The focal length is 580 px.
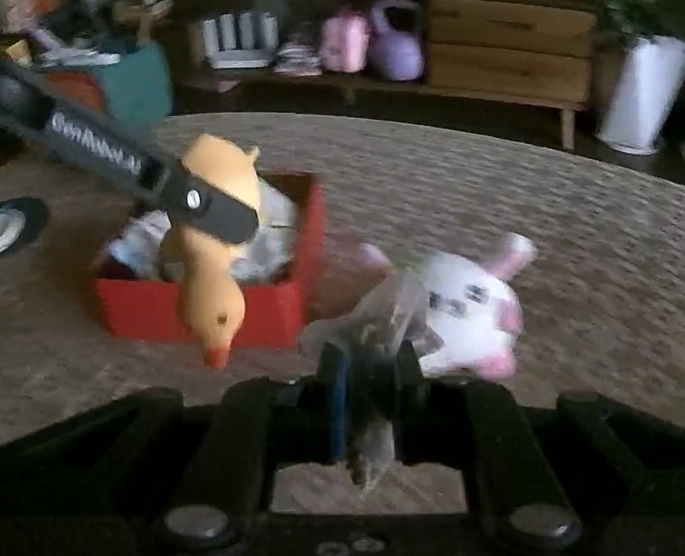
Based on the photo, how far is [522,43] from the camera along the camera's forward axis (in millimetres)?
1570

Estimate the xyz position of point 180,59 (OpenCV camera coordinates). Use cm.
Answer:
(-61.7, -80.5, 202.8)

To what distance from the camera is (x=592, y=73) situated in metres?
1.601

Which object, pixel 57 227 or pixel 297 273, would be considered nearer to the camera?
pixel 297 273

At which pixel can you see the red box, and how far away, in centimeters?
(259, 301), 44.4 centimeters

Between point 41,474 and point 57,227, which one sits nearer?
point 41,474

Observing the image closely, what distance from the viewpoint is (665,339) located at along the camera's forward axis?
452 mm

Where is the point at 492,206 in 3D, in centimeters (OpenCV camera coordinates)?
(16.5, -7.8, 62.8)

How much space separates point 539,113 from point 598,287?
1546 mm

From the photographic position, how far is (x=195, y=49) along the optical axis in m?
1.978

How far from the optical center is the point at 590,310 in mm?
489

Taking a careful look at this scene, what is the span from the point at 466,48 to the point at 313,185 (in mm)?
1283

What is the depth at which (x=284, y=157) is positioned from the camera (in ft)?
2.424

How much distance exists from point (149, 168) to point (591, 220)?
52.9 cm

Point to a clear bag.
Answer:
(384, 317)

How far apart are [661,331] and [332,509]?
1.046 feet

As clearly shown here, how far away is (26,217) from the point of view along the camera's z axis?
0.652 m

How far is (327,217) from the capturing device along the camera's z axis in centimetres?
62.8

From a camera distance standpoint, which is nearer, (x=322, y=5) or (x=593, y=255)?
(x=593, y=255)
